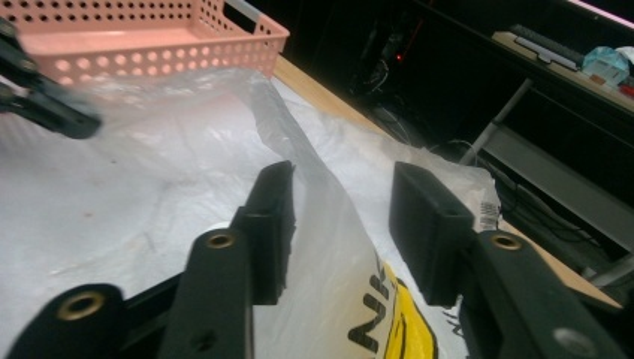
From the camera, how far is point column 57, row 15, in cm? Maybe 40 cm.
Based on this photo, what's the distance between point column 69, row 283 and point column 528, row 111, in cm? Looks like 161 cm.
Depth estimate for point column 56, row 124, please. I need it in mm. Estimated at 200 mm.
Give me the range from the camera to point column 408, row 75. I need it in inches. Somewhere near 76 in.
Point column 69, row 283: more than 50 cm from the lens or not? no
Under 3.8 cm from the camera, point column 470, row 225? no
